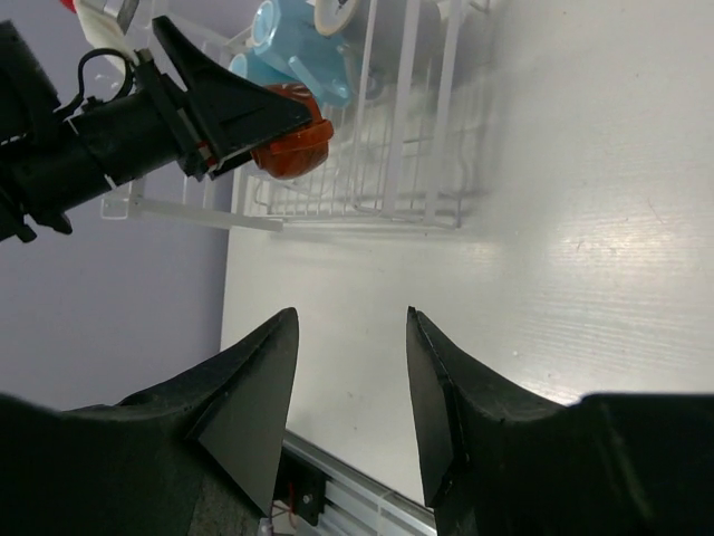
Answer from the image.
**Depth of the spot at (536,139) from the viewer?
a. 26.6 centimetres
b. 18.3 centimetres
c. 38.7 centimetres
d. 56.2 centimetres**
c.

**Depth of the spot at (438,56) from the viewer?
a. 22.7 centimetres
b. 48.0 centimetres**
b.

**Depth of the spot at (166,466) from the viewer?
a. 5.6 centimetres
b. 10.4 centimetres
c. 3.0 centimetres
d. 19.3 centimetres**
a.

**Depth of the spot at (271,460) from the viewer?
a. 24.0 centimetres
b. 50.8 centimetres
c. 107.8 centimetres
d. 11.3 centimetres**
d.

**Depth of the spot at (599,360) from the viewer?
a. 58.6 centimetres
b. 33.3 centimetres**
b.

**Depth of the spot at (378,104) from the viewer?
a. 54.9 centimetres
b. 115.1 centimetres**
a.

